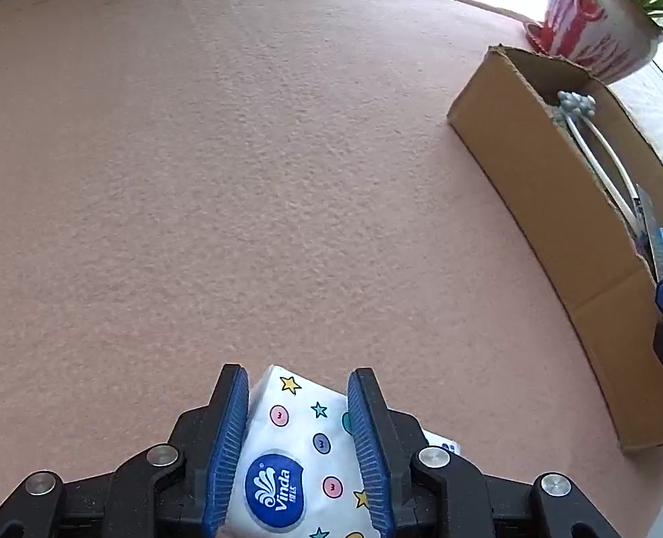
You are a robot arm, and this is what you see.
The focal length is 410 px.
Point 527,306 or point 198,197: which one is nearer the camera?
[A] point 527,306
[B] point 198,197
Answer: B
At what distance from the camera does point 519,401 appear?
[A] 38.1 cm
[B] 17.5 cm
[C] 83.3 cm
Answer: B
If you measured from the camera, would point 472,135 or point 207,59 be closer?
[A] point 472,135
[B] point 207,59
Answer: B
How far off is point 446,409 from whoever took this picture?
[A] 16.0 cm
[B] 8.3 cm
[C] 31.0 cm
[D] 60.0 cm
Answer: A
From the camera, how far is point 22,279?
[A] 20.1 cm
[B] 33.0 cm
[C] 7.4 cm
[D] 12.2 cm
Answer: D
